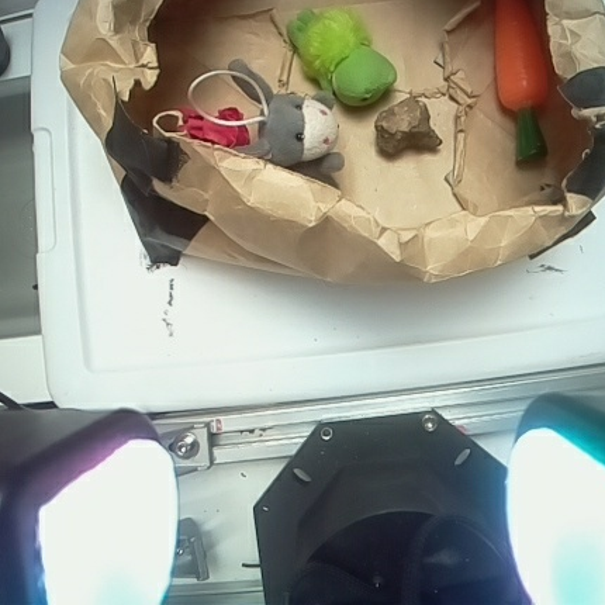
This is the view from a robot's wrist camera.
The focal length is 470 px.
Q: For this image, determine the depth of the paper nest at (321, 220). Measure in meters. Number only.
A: 0.177
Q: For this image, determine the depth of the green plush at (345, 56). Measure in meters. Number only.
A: 0.281
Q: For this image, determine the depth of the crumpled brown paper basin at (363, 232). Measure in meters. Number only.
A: 0.174
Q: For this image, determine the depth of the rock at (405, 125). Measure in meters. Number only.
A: 0.275
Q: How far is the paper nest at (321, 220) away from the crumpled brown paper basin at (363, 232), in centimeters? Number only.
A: 1.7
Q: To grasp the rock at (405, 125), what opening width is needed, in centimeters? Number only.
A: 3.4
